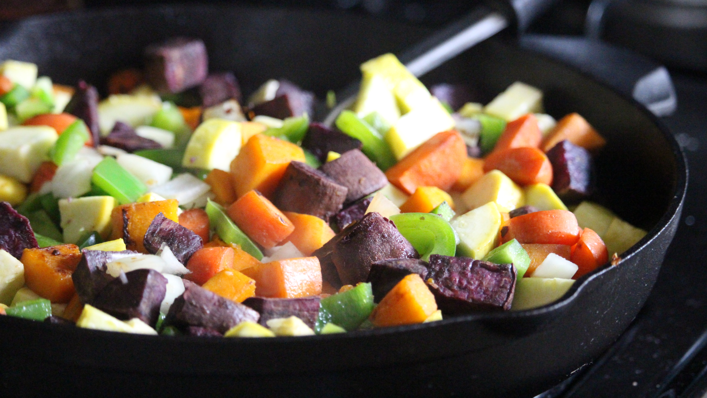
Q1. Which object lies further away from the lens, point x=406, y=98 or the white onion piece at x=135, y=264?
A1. Point x=406, y=98

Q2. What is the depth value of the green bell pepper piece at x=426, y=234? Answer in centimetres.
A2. 34 cm

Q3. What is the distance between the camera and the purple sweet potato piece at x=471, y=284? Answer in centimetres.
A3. 31 cm

